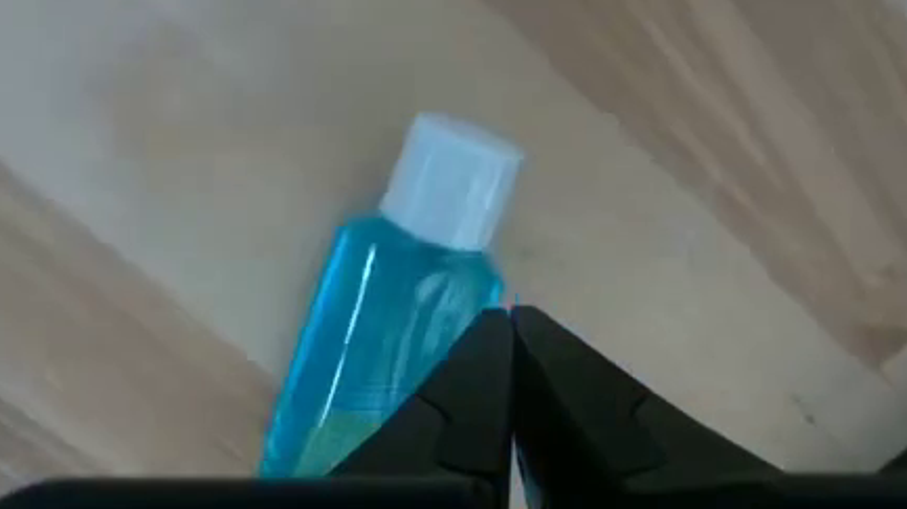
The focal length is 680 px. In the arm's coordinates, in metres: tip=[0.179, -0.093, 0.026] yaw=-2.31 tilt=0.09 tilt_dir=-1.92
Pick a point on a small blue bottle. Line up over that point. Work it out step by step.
Small blue bottle: pixel (386, 317)
Where the gripper would land: (486, 242)
Error right in the picture ≈ -0.022 m
Error up in the picture ≈ -0.016 m
Picture right, in the arm's axes = (cos(yaw), sin(yaw)) = (cos(-2.31), sin(-2.31)) = (-0.674, -0.739)
Picture up, in the arm's axes = (-sin(yaw), cos(yaw)) = (0.739, -0.674)
Move = error right × picture right + error up × picture up = -0.022 × (-0.674, -0.739) + (-0.016) × (0.739, -0.674) = (0.003, 0.027) m
Target = tip + move = (0.179, -0.093) + (0.003, 0.027) = (0.182, -0.066) m
Length of the move = √(0.003² + 0.027²) = 0.027 m
Lined up before moving (within 0.02 m)? 0.027 ≥ 0.02, so no
